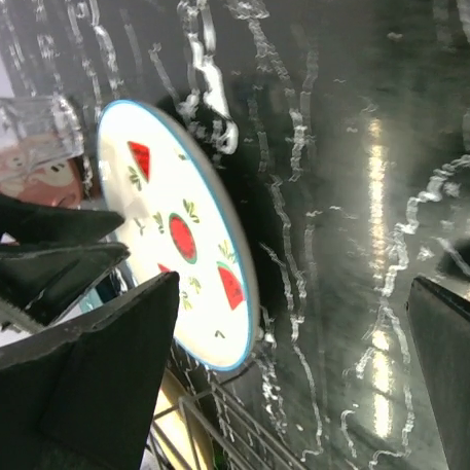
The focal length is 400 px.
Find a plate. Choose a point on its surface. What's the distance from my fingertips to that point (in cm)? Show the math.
Where the fingertips would meet: at (289, 280), depth ≈ 14.9 cm
Plate: at (181, 227), depth ≈ 30.1 cm
Ahead = object depth - fingertip depth = 30.1 - 14.9 = 15.2 cm
Right of the fingertips ≈ -8.2 cm
Down from the fingertips ≈ -1.9 cm
Distance = √(ahead² + right² + down²) = √(15.2² + (-8.2)² + (-1.9)²) = 17.4 cm
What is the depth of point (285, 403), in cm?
29.2
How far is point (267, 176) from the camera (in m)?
0.21
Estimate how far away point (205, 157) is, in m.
0.22
